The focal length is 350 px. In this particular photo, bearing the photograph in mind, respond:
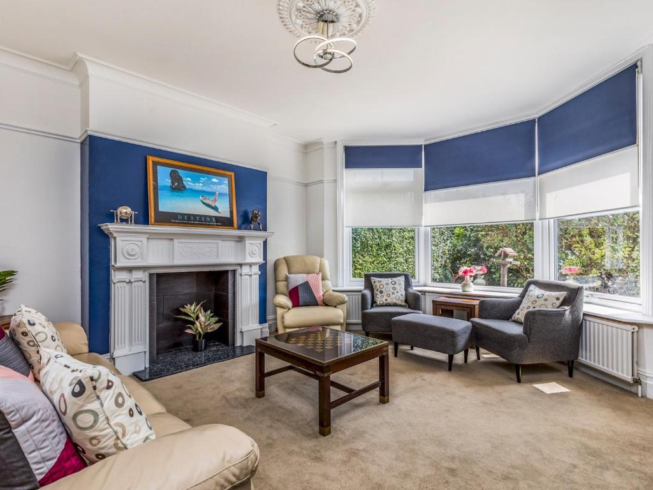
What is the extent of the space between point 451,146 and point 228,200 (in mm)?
3123

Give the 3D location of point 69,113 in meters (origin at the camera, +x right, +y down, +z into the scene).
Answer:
(-2.41, -1.24, 3.30)

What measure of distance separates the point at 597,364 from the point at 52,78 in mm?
5525

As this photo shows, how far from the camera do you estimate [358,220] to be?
206 inches

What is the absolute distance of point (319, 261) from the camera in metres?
4.96

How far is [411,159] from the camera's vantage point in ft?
16.9

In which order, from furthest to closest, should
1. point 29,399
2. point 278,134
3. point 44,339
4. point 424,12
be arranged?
1. point 278,134
2. point 424,12
3. point 44,339
4. point 29,399

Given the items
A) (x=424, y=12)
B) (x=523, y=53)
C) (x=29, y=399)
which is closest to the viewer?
(x=29, y=399)

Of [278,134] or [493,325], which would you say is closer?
[493,325]

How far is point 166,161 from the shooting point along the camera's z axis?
3686 millimetres

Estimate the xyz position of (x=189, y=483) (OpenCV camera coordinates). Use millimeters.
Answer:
(-357, 621, 914)

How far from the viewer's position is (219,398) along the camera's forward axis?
9.14ft

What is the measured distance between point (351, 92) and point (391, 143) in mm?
1597

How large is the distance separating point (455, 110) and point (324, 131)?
175 cm

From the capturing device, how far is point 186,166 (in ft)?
12.6

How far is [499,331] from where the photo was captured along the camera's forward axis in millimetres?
3240

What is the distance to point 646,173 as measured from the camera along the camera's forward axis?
2914 millimetres

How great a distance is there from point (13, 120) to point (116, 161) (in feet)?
2.63

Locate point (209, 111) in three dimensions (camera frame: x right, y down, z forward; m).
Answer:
(-1.35, -1.54, 4.05)

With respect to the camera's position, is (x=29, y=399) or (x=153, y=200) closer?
(x=29, y=399)

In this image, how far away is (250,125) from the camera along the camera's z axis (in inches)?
178

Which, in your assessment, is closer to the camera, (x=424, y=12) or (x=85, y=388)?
(x=85, y=388)

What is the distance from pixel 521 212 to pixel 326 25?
10.8 ft
